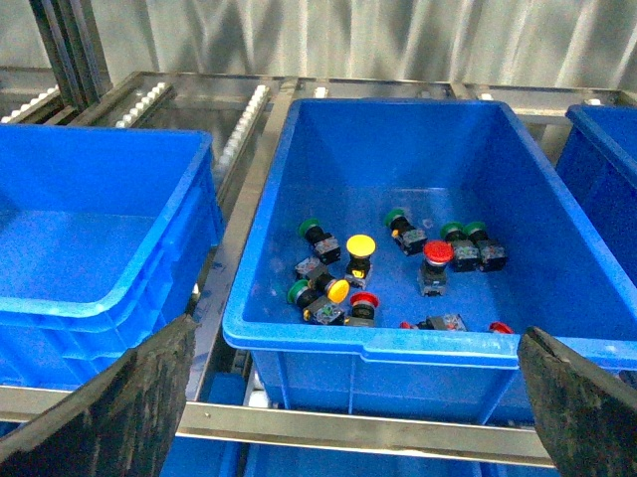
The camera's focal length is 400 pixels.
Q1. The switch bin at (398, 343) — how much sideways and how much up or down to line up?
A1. The offset is 56 millimetres to the right and 157 millimetres down.

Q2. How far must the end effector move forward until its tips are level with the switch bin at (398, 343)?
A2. About 156 millimetres.

